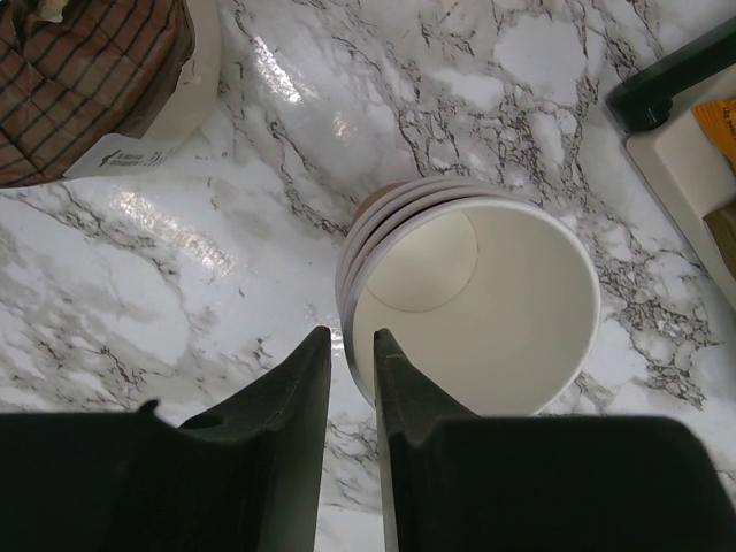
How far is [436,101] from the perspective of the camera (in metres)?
0.250

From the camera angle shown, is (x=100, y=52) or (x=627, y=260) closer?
(x=100, y=52)

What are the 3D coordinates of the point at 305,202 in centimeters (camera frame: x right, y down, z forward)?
(-3.8, -4.5, 25.8)

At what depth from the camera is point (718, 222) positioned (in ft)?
0.855

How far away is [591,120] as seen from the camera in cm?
26.5

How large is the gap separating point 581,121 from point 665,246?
10.7cm

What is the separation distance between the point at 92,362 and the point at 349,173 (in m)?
0.194

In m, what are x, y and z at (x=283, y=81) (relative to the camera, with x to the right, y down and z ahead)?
(-0.046, -0.106, 0.236)

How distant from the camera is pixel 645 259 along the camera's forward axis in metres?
0.300

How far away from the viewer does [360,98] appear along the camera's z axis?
0.801ft

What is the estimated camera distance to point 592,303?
0.153m

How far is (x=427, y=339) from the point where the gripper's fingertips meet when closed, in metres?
0.076

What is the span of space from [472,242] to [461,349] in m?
0.056

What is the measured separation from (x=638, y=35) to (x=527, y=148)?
0.086 meters

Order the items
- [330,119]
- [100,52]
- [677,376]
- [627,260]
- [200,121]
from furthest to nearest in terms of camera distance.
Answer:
[677,376]
[627,260]
[330,119]
[200,121]
[100,52]

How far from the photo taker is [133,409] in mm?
286

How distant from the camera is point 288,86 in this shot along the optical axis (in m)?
0.238

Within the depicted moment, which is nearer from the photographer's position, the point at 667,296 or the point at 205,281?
the point at 205,281

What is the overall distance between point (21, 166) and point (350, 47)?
166 mm

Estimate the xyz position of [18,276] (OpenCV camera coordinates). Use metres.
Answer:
(-0.198, -0.003, 0.251)

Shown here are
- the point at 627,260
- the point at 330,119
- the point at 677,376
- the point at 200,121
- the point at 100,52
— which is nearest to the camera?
the point at 100,52

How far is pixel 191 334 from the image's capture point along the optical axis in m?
0.275

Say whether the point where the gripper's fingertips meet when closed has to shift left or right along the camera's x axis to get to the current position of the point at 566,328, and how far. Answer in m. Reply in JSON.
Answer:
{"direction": "right", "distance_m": 0.079}

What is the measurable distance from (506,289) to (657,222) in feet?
0.525

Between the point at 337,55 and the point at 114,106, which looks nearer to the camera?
the point at 114,106

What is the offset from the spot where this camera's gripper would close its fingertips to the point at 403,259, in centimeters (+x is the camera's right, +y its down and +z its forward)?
(2.3, -3.0, 8.1)

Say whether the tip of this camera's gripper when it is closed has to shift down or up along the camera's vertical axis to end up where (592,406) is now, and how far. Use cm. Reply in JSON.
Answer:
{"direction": "down", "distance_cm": 7.5}
